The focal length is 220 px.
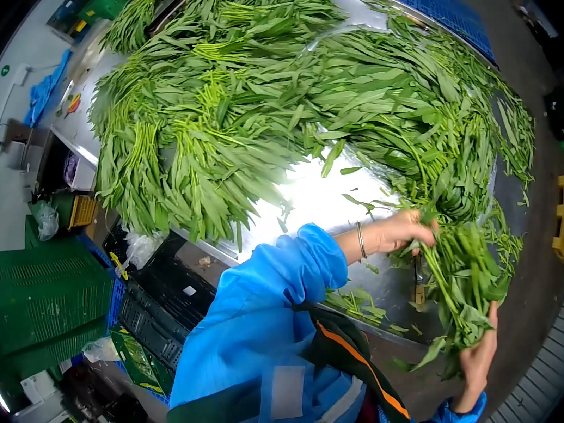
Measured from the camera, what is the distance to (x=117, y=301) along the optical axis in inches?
57.05

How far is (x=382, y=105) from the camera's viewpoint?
0.36 metres

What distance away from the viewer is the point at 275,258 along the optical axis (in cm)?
30.3

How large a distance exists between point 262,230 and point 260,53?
0.48 metres

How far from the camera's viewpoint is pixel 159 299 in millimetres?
928

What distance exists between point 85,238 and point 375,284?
9.559 ft

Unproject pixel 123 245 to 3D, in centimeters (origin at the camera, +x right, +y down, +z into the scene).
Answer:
(-133.1, 27.6, 145.2)

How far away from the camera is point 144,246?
1.24 meters

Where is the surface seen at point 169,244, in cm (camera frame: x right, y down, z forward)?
(-67.2, 19.6, 116.1)

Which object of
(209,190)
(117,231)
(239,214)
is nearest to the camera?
(209,190)

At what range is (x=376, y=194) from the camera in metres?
0.49

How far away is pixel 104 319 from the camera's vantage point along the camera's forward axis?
5.125ft

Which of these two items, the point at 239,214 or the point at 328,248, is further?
the point at 239,214

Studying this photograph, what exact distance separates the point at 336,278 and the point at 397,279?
0.915ft

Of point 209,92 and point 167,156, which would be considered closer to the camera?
point 209,92

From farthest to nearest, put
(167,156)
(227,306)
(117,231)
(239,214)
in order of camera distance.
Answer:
(117,231) > (167,156) > (239,214) > (227,306)

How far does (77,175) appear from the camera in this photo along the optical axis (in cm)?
124.1

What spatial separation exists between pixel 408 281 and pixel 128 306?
142.0 centimetres

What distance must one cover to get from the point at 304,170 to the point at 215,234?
10.59 inches

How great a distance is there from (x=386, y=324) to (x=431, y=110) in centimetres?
52.6

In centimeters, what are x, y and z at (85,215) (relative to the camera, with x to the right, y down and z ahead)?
(-213.5, 2.7, 163.4)

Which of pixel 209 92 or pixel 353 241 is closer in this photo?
pixel 353 241

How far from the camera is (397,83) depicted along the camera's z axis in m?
0.36
